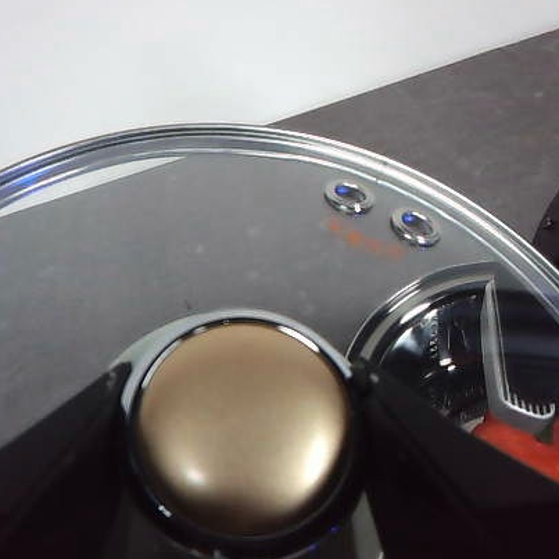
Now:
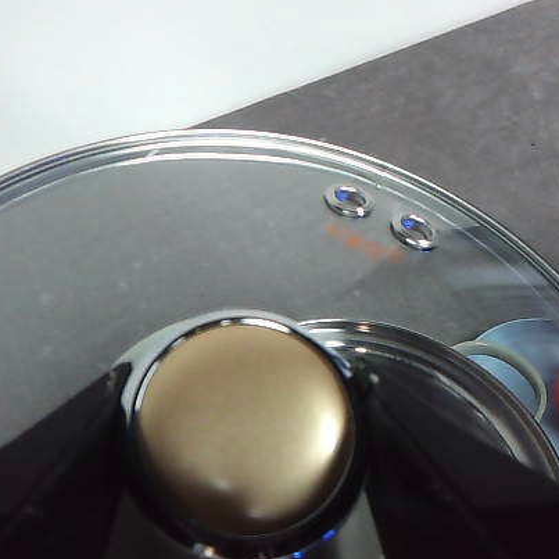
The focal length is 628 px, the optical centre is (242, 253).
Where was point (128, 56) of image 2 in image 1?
[343, 9]
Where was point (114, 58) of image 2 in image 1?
[330, 12]
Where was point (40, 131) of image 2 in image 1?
[257, 81]
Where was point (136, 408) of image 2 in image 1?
moved
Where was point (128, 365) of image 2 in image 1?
on the gripper
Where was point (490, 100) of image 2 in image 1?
out of view
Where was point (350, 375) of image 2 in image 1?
on the gripper
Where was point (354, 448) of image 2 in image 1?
on the gripper
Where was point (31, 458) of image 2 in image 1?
on the gripper
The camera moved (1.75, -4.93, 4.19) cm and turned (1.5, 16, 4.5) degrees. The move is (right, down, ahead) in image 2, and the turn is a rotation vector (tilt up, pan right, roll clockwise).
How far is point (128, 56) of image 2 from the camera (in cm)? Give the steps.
Match in image 1: (343, 9)
Lens distortion: small
Without the rotation = (343, 9) rotated by (-1.5, -16, -4.5) degrees = (148, 28)
Disparity in y = 28 - 56 = -28 px
Pixels from centre = 28 - 253 = -225 px
Depth = (focal length * move down - pixels from centre * move ahead) / disparity = (628 * (-4.93) - (-225) * 4.19) / (-28) = (-3096.04 - (-942.75)) / (-28) = -2153.29 / (-28) = 76.9 cm
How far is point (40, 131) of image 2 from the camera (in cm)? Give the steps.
Match in image 1: (257, 81)
Lens distortion: small
Without the rotation = (257, 81) rotated by (-1.5, -16, -4.5) degrees = (65, 99)
Disparity in y = 99 - 131 = -32 px
Pixels from centre = 99 - 253 = -154 px
Depth = (focal length * move down - pixels from centre * move ahead) / disparity = (628 * (-4.93) - (-154) * 4.19) / (-32) = (-3096.04 - (-645.26)) / (-32) = -2450.78 / (-32) = 76.6 cm
